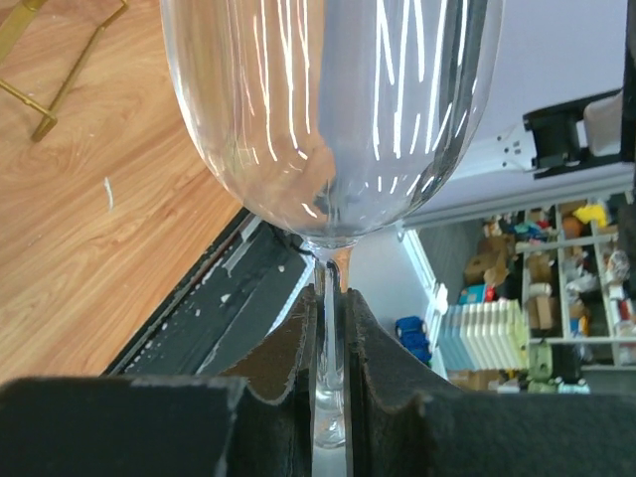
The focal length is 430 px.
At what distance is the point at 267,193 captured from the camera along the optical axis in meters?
0.087

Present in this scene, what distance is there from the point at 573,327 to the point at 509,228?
4.406 ft

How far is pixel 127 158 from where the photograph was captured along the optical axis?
1.405 ft

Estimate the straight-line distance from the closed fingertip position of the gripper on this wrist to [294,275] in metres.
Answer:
0.467

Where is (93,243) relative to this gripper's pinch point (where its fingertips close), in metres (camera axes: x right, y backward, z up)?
(-0.203, -0.238, 0.014)

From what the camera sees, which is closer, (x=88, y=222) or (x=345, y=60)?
(x=345, y=60)

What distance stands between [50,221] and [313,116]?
36.1 cm

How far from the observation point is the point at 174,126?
484 mm

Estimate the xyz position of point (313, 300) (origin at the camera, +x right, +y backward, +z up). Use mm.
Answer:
(-1, -122, -18)

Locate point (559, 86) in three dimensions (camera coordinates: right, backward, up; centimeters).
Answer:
(41.6, -71.8, 26.1)

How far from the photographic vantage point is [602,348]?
12.301 ft

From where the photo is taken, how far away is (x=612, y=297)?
3.933 meters

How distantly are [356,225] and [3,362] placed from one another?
341 millimetres

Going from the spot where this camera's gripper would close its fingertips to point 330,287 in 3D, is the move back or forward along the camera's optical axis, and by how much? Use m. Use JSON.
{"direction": "back", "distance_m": 0.028}

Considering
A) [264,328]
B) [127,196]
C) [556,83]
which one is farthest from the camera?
[556,83]

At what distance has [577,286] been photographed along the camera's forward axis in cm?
415.5

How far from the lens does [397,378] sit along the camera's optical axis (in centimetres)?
7.3

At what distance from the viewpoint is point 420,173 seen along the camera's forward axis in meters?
0.082

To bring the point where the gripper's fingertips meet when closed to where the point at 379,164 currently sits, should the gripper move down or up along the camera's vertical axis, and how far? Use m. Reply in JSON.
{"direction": "up", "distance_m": 0.032}

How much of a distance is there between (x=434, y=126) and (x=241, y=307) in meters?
0.470

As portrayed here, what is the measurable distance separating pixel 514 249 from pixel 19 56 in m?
4.852

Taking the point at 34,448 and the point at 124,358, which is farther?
the point at 124,358

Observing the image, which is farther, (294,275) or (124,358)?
(294,275)

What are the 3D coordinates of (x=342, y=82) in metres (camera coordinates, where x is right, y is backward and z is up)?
(0.004, -0.069, 0.025)

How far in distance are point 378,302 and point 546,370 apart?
358.8 centimetres

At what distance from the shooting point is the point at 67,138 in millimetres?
382

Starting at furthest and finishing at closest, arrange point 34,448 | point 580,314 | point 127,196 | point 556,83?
point 580,314 → point 556,83 → point 127,196 → point 34,448
